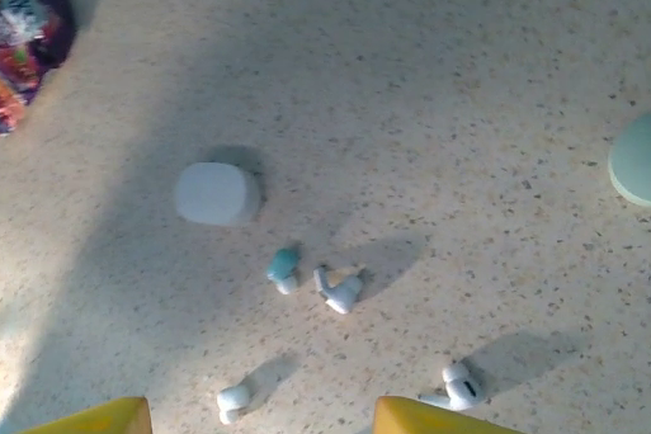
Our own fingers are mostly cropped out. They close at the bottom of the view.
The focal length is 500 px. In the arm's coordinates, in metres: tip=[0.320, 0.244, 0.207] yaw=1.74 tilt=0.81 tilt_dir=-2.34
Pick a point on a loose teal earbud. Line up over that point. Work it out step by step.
Loose teal earbud: at (284, 265)
Where the gripper would land: (458, 355)
Gap right in the image ≈ -0.094 m
Gap up in the image ≈ 0.052 m
Image right, in the arm's axes = (cos(yaw), sin(yaw)) = (cos(1.74), sin(1.74)) = (-0.168, 0.986)
Image up, in the arm's axes = (-sin(yaw), cos(yaw)) = (-0.986, -0.168)
Move = gap right · image right + gap up · image up = -0.094 · (-0.168, 0.986) + 0.052 · (-0.986, -0.168) = (-0.035, -0.101) m
New position = tip + move = (0.320, 0.244) + (-0.035, -0.101) = (0.285, 0.143) m
Length of the move = √((-0.035)² + (-0.101)²) = 0.107 m
Lined up to begin with (within 0.02 m)? 0.107 ≥ 0.02, so no
